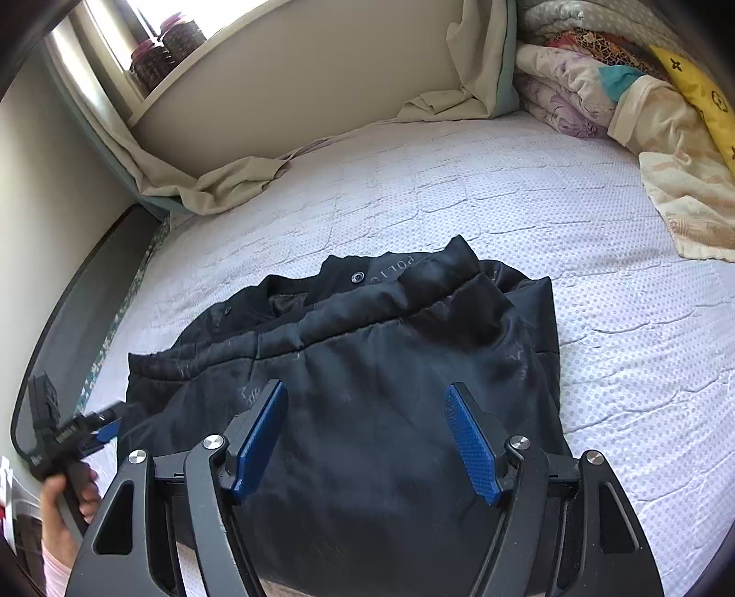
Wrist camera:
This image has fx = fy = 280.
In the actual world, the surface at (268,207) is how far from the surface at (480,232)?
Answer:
19.7 inches
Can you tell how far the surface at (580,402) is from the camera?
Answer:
6.5 inches
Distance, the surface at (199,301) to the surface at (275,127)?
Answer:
24.2 inches
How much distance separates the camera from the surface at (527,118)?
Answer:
18.1 inches
